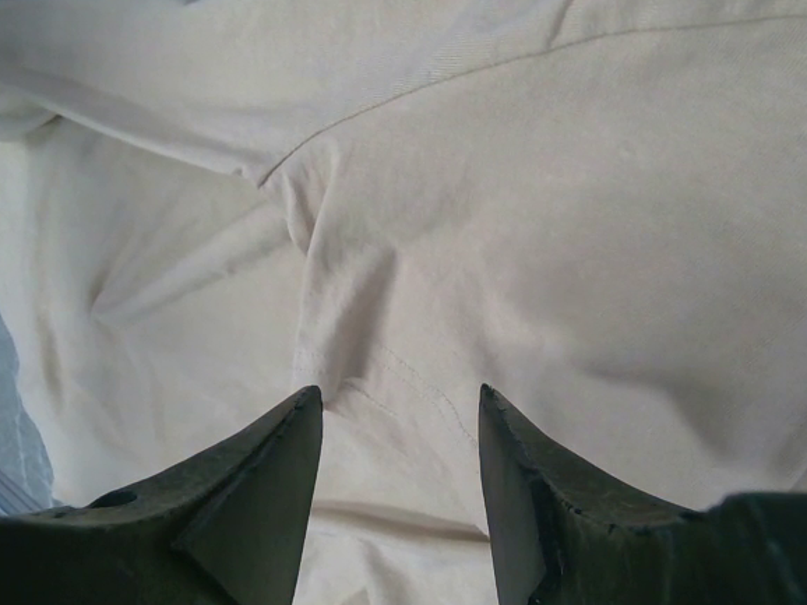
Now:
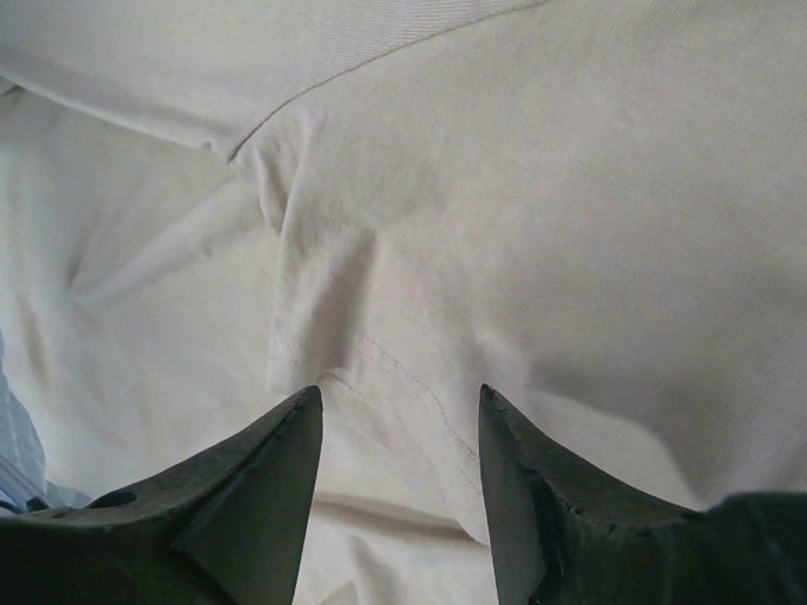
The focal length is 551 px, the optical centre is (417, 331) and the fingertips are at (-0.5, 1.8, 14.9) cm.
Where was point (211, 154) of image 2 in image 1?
[241, 180]
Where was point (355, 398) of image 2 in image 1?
[372, 407]
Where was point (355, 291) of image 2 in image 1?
[376, 304]
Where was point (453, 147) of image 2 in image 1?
[472, 173]
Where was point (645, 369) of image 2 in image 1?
[647, 369]
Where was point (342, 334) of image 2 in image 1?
[362, 345]
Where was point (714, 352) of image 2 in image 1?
[708, 353]
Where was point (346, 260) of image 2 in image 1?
[369, 276]
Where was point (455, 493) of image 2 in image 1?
[469, 496]
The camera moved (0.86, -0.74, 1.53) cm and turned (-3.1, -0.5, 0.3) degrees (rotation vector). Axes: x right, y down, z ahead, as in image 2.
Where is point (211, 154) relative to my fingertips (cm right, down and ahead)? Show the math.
Same point in image 1: (241, 180)
Lens distortion: small
With the camera's turn undone = (241, 180) rotated by (3.1, 0.5, -0.3) degrees = (243, 149)
Shift in x = 243 - 211 = 32 px
Pixels from centre = 243 - 417 = -174 px
Depth = (focal length · move right - pixels from centre · move ahead) / shift = (551 · 0.86 - (-174) · 1.53) / 32 = (473.86 - (-266.22)) / 32 = 740.08 / 32 = 23.1 cm
Right of the camera = (x - centre x) · depth / focal length = (211 - 417) · 23.1 / 551 = -8.6 cm
Down from the camera = (y - centre y) · depth / focal length = (154 - 331) · 23.1 / 551 = -7.4 cm
From the fingertips = (right, down, depth) - fingertips = (-8.6, -7.4, 23.1) - (-0.5, 1.8, 14.9) = (-8.1, -9.2, 8.2) cm
Between the fingers? no
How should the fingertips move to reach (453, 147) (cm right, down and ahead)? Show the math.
Same point in image 1: (472, 173)
Lens distortion: small
With the camera's turn undone = (472, 173) rotated by (3.1, 0.5, -0.3) degrees = (477, 140)
Shift in x = 477 - 453 = 24 px
Pixels from centre = 477 - 417 = 60 px
Depth = (focal length · move right - pixels from centre · move ahead) / shift = (551 · 0.86 - 60 · 1.53) / 24 = (473.86 - 91.8) / 24 = 382.06 / 24 = 15.9 cm
Right of the camera = (x - centre x) · depth / focal length = (453 - 417) · 15.9 / 551 = 1.0 cm
Down from the camera = (y - centre y) · depth / focal length = (147 - 331) · 15.9 / 551 = -5.3 cm
From the fingertips = (right, down, depth) - fingertips = (1.0, -5.3, 15.9) - (-0.5, 1.8, 14.9) = (1.5, -7.1, 1.0) cm
Between the fingers? no
